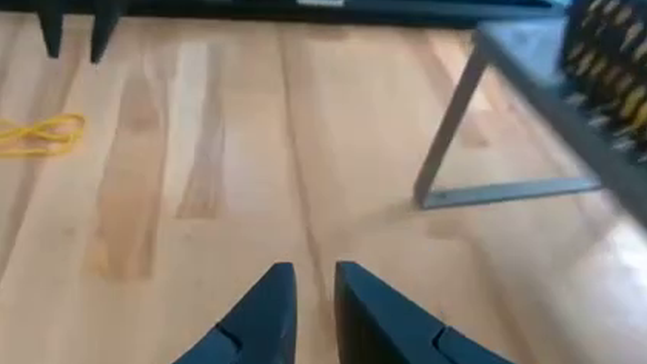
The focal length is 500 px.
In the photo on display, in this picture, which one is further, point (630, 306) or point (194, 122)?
point (194, 122)

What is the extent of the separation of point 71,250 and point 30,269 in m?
0.026

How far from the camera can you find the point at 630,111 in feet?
0.716

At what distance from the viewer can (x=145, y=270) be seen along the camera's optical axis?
0.295 metres

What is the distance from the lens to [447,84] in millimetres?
498

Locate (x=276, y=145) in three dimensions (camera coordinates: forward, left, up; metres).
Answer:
(0.396, 0.038, 0.028)

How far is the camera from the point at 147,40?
1.579 feet

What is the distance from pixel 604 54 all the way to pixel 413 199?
0.173 meters

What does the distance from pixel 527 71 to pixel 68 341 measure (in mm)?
273

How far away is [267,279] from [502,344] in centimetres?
24.7

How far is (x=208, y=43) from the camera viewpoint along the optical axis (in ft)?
1.613

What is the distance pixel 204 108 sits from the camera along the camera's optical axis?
41.8 cm

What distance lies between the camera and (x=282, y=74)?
47.1cm

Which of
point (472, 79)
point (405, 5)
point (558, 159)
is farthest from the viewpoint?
point (405, 5)

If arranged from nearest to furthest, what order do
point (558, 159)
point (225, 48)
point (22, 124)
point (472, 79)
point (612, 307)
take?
point (472, 79) → point (612, 307) → point (22, 124) → point (558, 159) → point (225, 48)

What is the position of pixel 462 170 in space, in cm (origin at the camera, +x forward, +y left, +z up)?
(40.7, -10.8, 0.9)

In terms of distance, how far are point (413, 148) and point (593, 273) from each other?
15.5cm

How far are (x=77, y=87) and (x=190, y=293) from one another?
23.3 cm

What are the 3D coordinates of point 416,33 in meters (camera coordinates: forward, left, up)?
(0.564, -0.100, 0.161)

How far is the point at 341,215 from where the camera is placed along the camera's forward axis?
0.353 m

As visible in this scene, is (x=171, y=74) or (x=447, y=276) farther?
(x=171, y=74)

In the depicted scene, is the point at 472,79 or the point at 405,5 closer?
the point at 472,79

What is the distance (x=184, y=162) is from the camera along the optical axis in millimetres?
366
